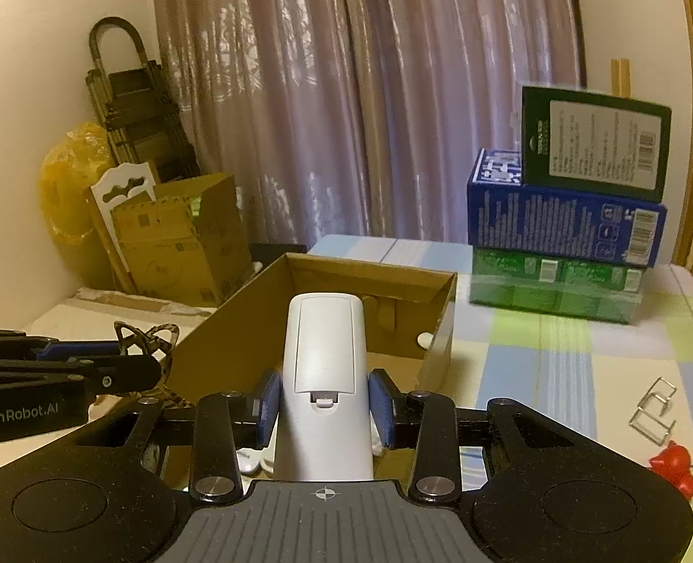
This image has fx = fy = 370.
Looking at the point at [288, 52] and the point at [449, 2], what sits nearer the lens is the point at [449, 2].
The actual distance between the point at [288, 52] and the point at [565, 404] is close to 157.2 centimeters.
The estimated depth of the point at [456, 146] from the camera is 139.1 centimeters.
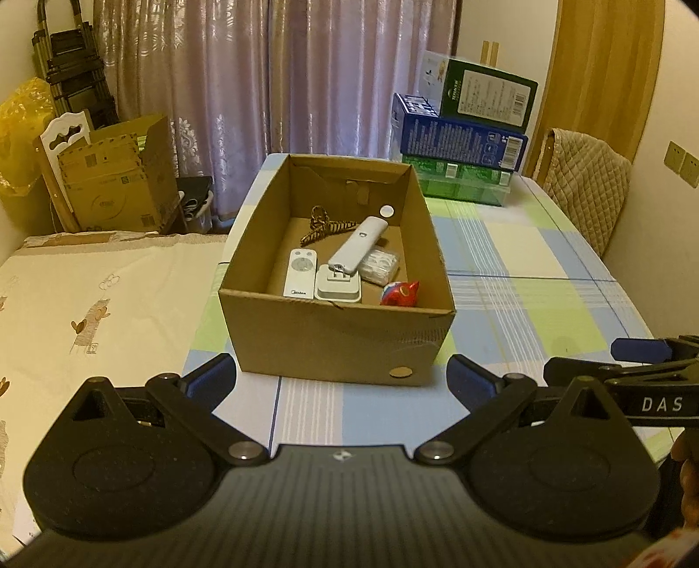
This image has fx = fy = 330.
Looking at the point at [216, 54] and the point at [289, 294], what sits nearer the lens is the point at [289, 294].
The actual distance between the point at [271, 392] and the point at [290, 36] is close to 149.9 centimeters.
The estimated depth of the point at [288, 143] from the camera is 157.2 centimeters.
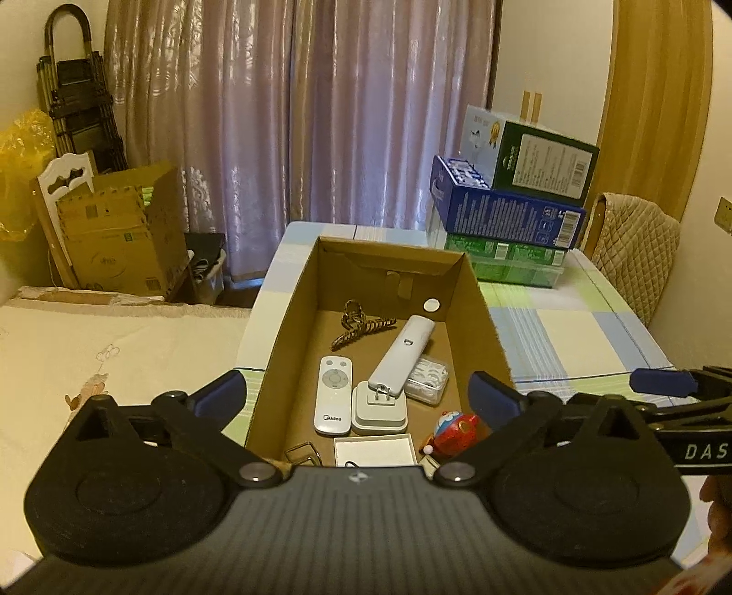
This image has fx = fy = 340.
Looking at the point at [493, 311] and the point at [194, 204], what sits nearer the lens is the point at [493, 311].
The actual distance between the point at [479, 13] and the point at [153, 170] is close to 149.3 centimeters.
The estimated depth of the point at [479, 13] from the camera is 107.4 centimeters.
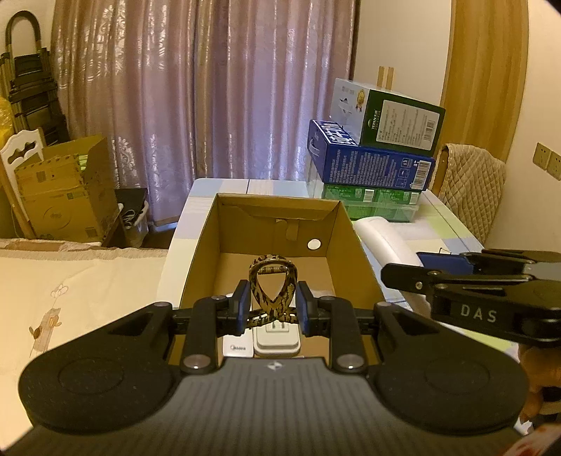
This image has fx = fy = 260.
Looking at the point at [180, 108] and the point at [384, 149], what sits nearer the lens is the point at [384, 149].
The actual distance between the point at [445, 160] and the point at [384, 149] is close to 39.3 centimeters.
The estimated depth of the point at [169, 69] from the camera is 120.7 centimeters.
